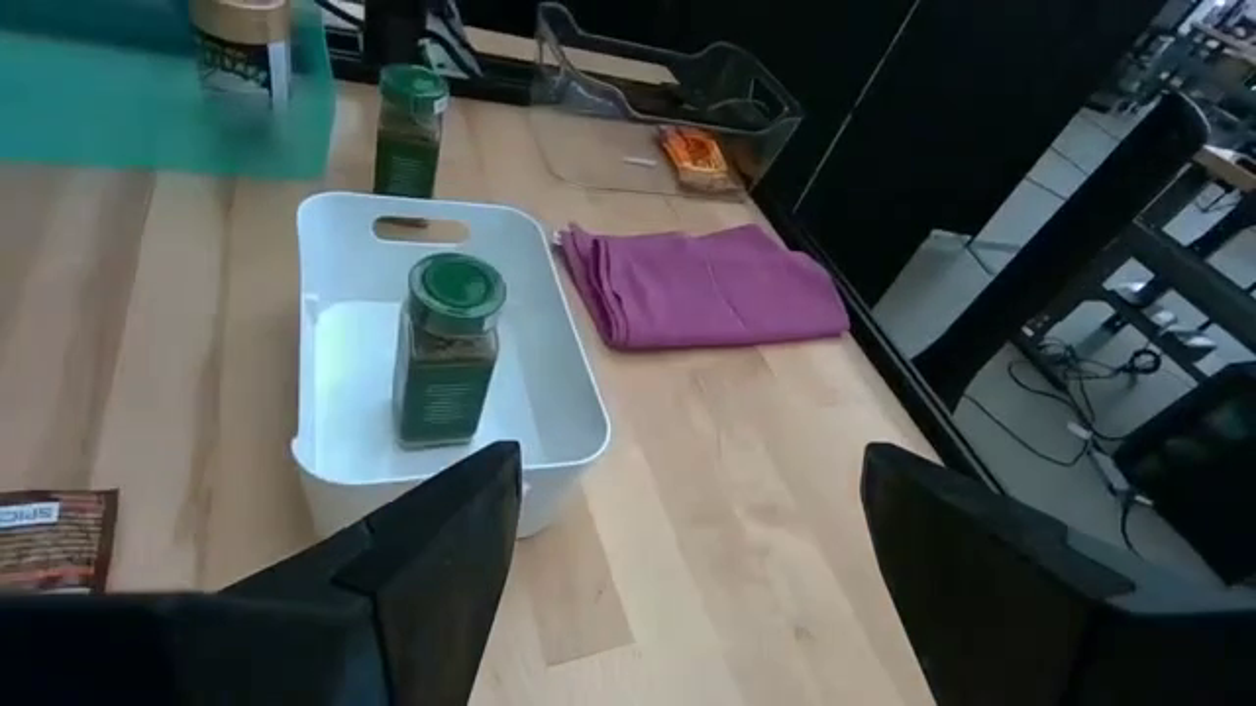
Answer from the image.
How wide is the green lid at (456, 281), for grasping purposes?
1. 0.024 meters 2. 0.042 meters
2. 0.042 meters
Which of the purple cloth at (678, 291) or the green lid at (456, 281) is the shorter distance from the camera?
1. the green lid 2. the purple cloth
1. the green lid
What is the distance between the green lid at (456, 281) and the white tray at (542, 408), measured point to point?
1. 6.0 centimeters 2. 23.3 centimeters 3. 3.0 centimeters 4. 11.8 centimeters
4. 11.8 centimeters
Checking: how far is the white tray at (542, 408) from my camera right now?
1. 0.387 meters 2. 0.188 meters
1. 0.387 meters
